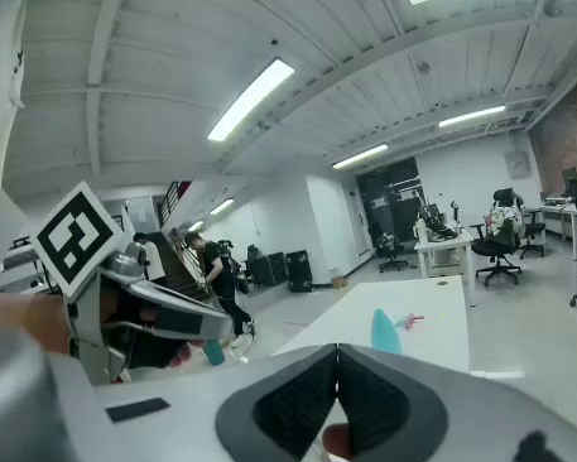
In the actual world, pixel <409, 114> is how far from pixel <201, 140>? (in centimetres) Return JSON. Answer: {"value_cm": 372.9}
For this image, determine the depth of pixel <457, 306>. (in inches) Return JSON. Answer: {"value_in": 19.1}
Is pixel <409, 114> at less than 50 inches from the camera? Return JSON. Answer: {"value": false}
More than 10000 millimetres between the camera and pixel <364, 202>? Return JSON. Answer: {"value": false}
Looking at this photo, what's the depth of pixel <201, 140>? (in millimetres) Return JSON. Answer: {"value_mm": 2955}
